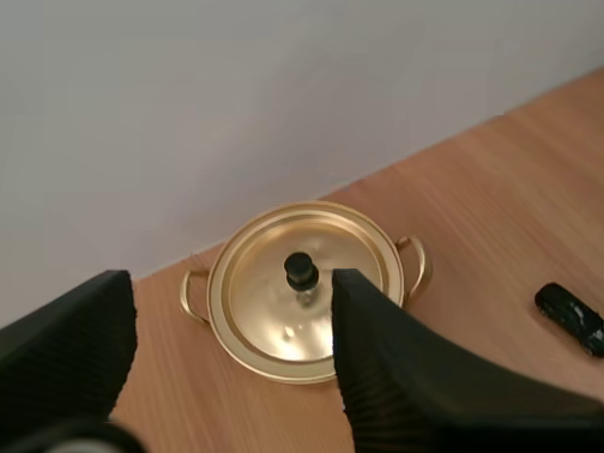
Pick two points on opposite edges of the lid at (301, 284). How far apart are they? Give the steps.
Actual size ~ 16.6 cm
Opposite edges: (236, 357), (364, 216)
Apparent size = sqrt((364 - 236)**2 + (357 - 216)**2) = 190 px
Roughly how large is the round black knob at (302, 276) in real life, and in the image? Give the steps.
Actual size ~ 3.4 cm
Opposite edges: (291, 254), (309, 289)
Apparent size = sqrt((309 - 291)**2 + (289 - 254)**2) = 39 px
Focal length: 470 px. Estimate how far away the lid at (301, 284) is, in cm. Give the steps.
Depth = focal length * actual size / apparent size = 470 * 16.6 / 190 = 41.1 cm
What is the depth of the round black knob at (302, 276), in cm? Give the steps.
Depth = focal length * actual size / apparent size = 470 * 3.4 / 39 = 41.0 cm
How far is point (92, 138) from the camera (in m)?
0.390
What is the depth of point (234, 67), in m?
0.398
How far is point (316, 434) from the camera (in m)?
0.385
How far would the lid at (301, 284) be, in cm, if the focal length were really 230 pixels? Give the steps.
Depth = focal length * actual size / apparent size = 230 * 16.6 / 190 = 20.1 cm
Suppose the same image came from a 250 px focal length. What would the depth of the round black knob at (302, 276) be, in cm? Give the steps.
Depth = focal length * actual size / apparent size = 250 * 3.4 / 39 = 21.8 cm
